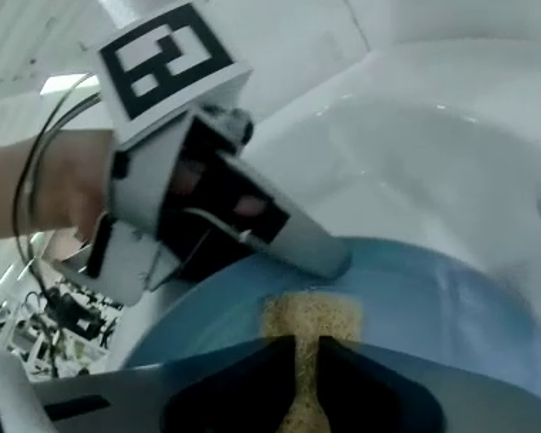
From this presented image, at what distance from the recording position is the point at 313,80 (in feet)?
1.15

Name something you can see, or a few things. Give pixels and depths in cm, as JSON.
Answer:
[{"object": "yellow sponge", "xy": [311, 314], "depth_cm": 11.2}]

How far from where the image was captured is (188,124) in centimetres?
8.5

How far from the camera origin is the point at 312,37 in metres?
0.32

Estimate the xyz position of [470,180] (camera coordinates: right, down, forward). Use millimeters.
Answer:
(133, -28, 107)

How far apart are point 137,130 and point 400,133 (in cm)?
20.3

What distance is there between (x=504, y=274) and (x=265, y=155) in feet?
0.86

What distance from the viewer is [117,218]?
97mm

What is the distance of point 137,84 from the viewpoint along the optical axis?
8.2 cm

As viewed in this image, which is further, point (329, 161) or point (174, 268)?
point (329, 161)

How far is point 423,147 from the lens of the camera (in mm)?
149

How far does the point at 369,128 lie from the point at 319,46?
0.769ft

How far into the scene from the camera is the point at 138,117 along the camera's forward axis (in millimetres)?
80

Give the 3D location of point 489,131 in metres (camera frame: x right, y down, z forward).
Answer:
(0.121, -0.052, 0.082)

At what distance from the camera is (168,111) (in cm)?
8.1

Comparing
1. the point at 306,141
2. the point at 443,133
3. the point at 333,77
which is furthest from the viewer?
the point at 333,77

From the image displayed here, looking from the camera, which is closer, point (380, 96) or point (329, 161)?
point (380, 96)

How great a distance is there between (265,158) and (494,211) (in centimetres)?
23.6
